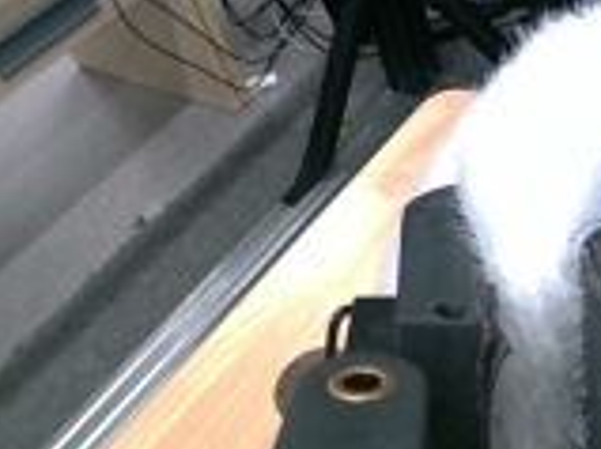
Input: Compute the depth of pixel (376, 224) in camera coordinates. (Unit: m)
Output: 0.524
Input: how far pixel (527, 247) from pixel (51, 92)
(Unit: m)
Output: 2.057
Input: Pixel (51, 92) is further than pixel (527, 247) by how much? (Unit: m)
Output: 1.942
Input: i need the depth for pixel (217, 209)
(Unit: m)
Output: 1.551
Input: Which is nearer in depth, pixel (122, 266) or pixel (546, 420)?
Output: pixel (546, 420)
